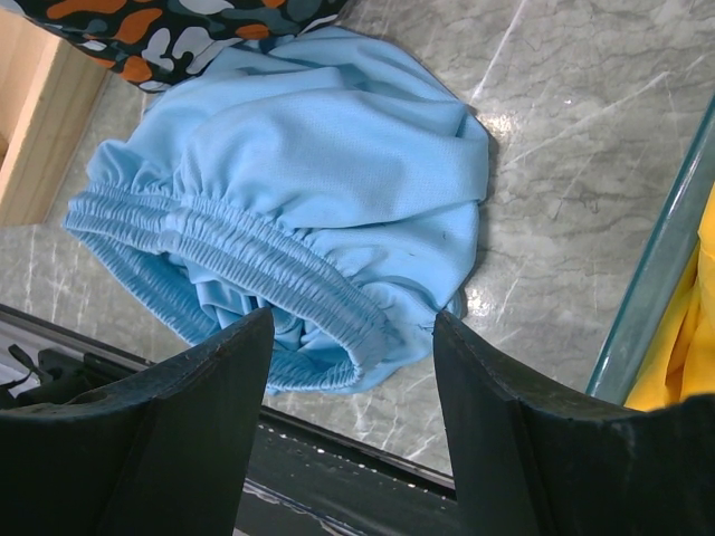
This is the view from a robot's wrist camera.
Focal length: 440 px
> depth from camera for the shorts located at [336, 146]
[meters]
0.25
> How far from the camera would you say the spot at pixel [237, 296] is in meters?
0.32
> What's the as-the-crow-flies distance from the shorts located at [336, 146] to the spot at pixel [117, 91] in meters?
0.29
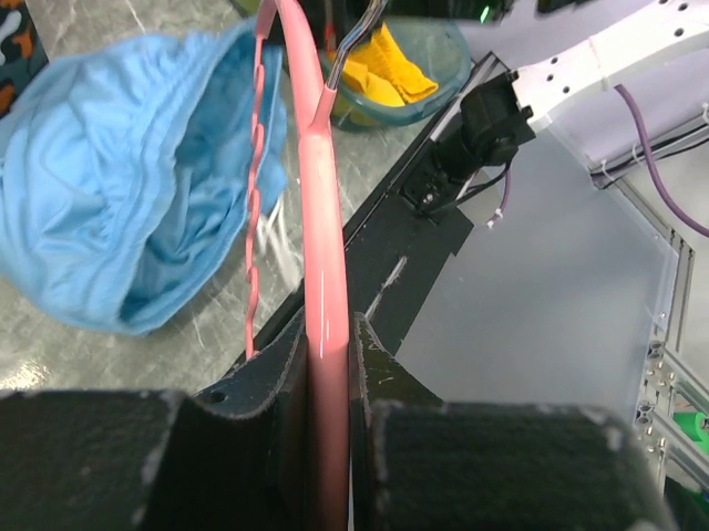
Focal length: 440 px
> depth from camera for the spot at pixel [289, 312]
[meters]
0.45
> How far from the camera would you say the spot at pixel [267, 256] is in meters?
0.46
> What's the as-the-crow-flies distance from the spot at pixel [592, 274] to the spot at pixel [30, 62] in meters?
0.77
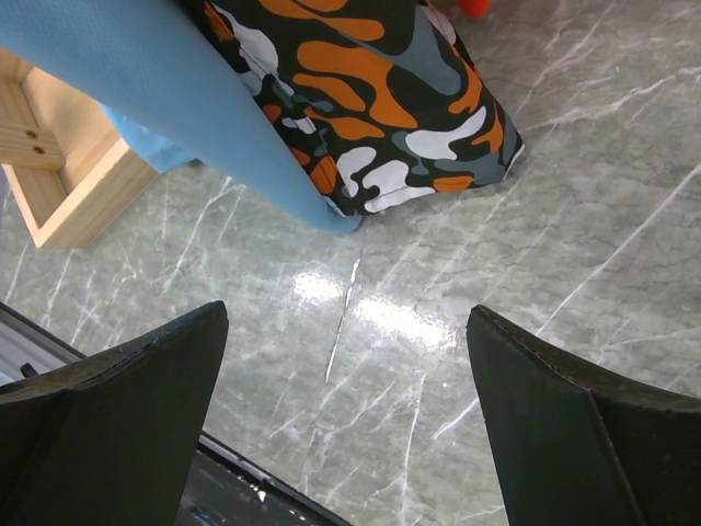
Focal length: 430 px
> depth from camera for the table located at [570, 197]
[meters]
0.27
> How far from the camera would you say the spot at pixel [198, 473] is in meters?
0.42
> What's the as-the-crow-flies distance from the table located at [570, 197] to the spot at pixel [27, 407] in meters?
0.29
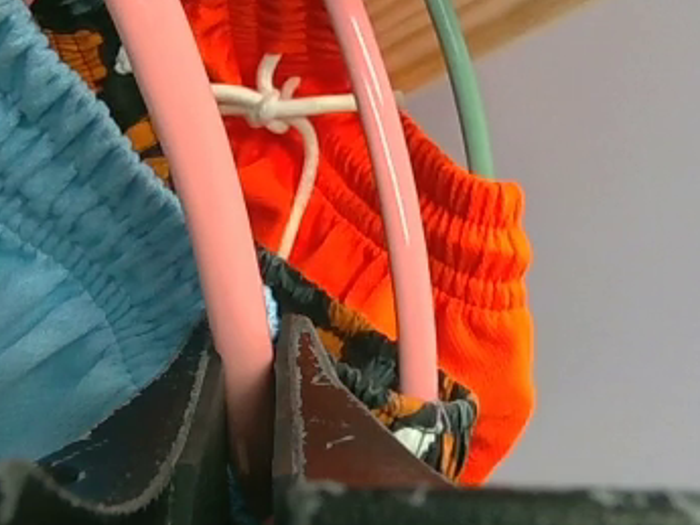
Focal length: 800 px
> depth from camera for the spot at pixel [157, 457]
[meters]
0.08
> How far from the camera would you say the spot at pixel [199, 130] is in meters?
0.11
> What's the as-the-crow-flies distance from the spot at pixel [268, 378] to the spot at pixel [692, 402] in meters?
0.67
